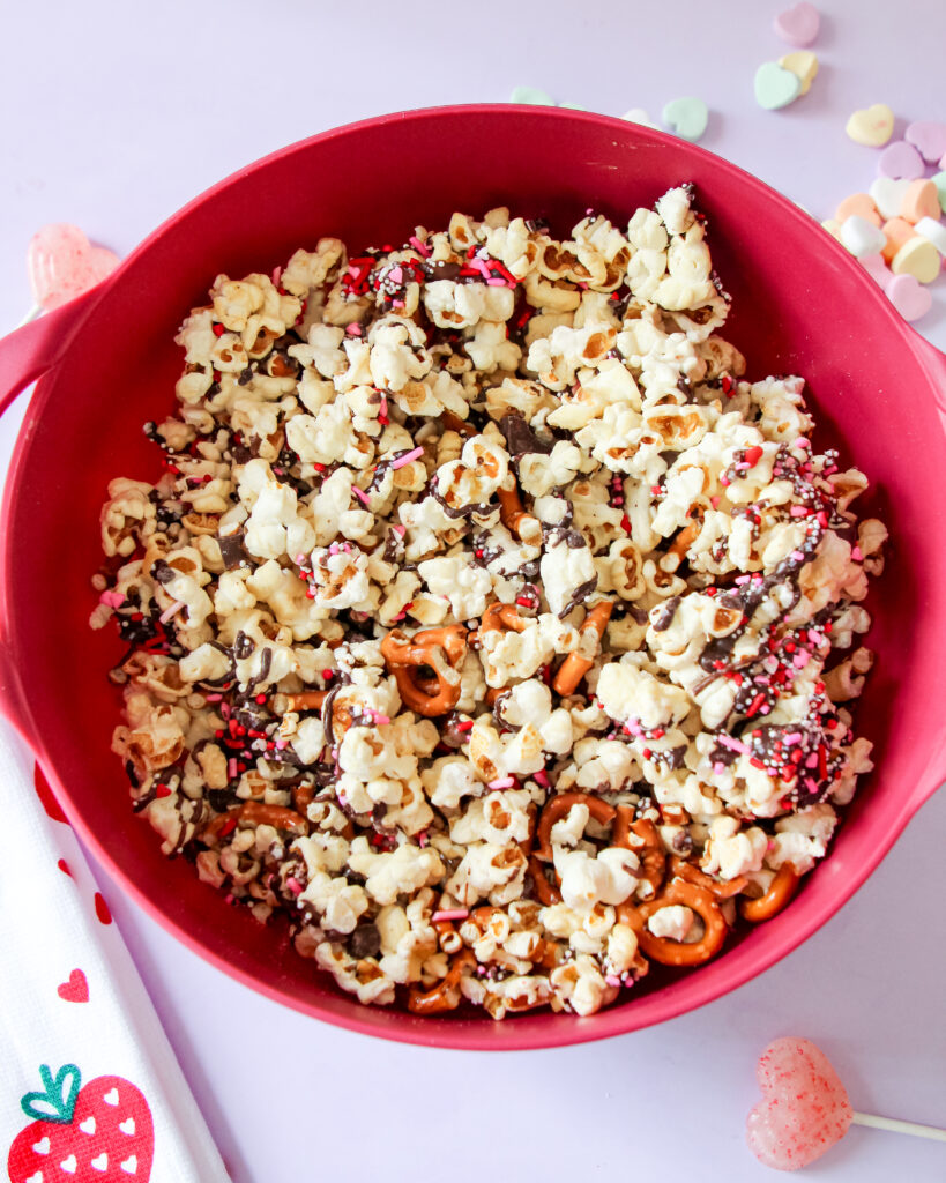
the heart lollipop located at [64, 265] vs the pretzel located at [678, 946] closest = pretzel
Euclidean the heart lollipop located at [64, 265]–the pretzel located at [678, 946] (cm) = 25.6
